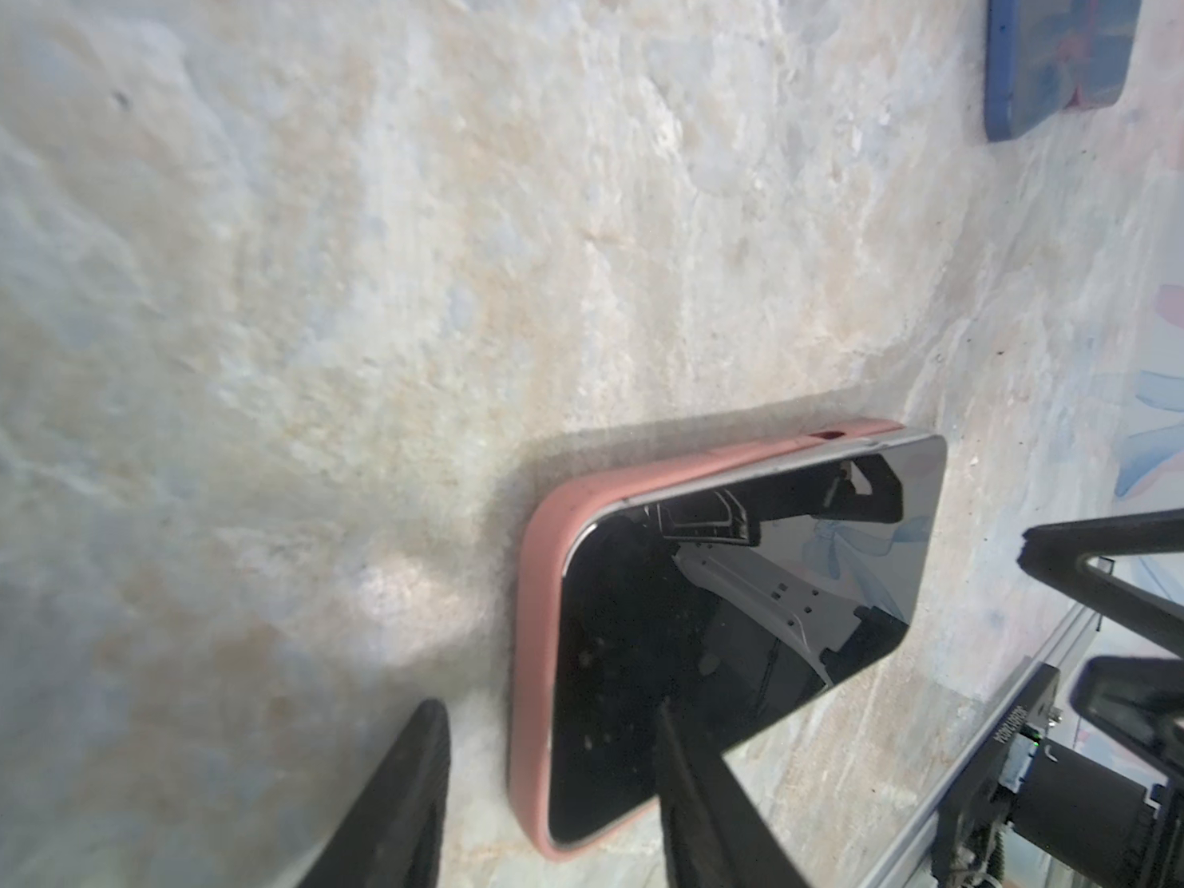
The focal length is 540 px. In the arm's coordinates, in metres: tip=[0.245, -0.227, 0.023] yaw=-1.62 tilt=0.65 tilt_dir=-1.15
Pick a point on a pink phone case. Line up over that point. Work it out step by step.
Pink phone case: pixel (535, 593)
Going straight down, the gripper lands at: (529, 711)
Offset right in the image: about 0.002 m
Offset up in the image: about 0.021 m
Image right, in the arm's axes = (cos(yaw), sin(yaw)) = (cos(-1.62), sin(-1.62)) = (-0.049, -0.999)
Image up, in the arm's axes = (-sin(yaw), cos(yaw)) = (0.999, -0.049)
Move = offset right * image right + offset up * image up = 0.002 * (-0.049, -0.999) + 0.021 * (0.999, -0.049) = (0.021, -0.003) m
New position = tip + move = (0.245, -0.227) + (0.021, -0.003) = (0.266, -0.230) m
Length of the move = sqrt(0.021^2 + (-0.003)^2) = 0.021 m
Lined up to begin with (within 0.02 m)? 0.021 >= 0.02, so no
